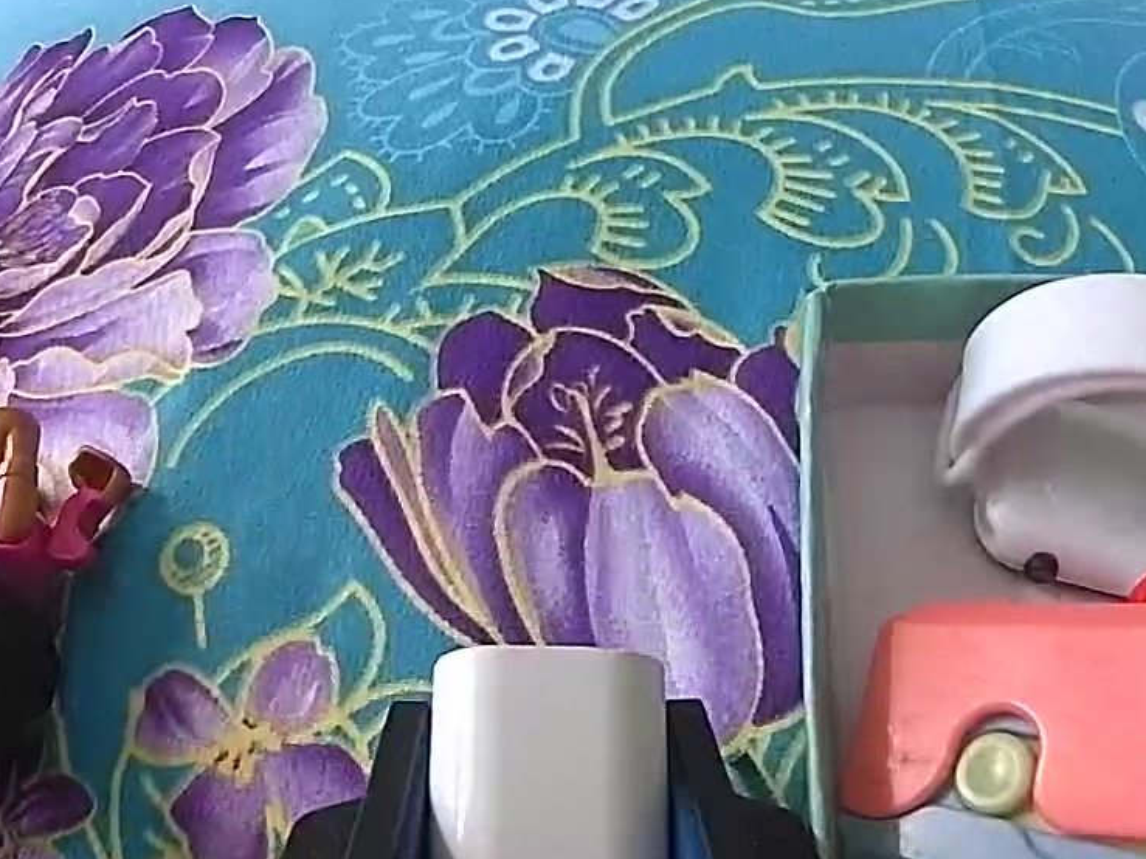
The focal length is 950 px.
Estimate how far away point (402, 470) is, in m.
0.17
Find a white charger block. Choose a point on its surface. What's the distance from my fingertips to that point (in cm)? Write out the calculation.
Where the fingertips would meet: at (543, 749), depth ~ 12.9 cm
White charger block: at (543, 738), depth ~ 10.0 cm
Ahead = object depth - fingertip depth = 10.0 - 12.9 = -2.9 cm
Right of the fingertips ~ 0.0 cm
Down from the fingertips ~ -0.9 cm
Total distance = sqrt(ahead**2 + right**2 + down**2) = sqrt((-2.9)**2 + 0.0**2 + (-0.9)**2) = 3.0 cm
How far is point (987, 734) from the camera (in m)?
0.11
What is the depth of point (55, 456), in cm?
18.4
